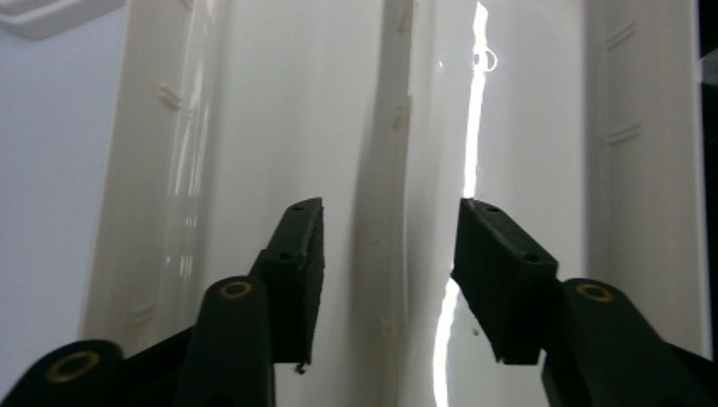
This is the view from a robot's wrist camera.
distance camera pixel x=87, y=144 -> Estimated at 238mm.
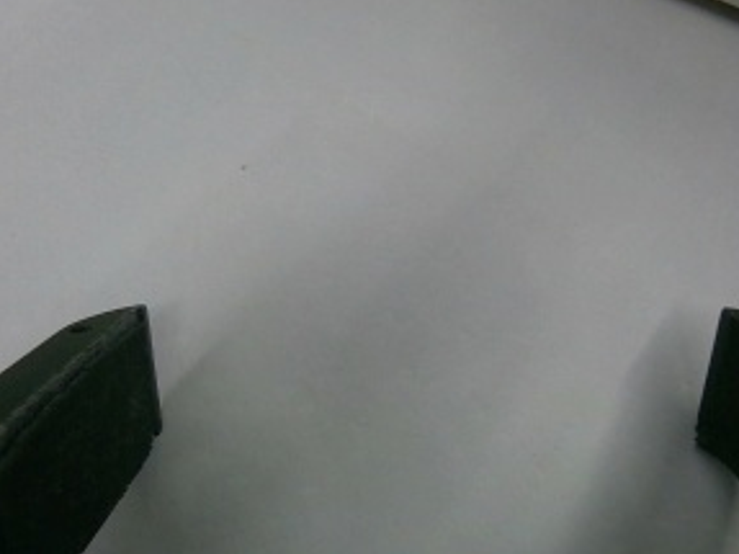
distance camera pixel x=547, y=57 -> Estimated at 138mm.
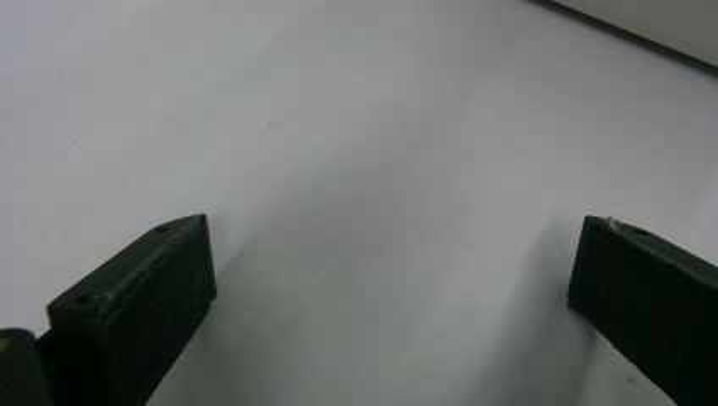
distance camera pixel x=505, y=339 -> Estimated at 95mm.
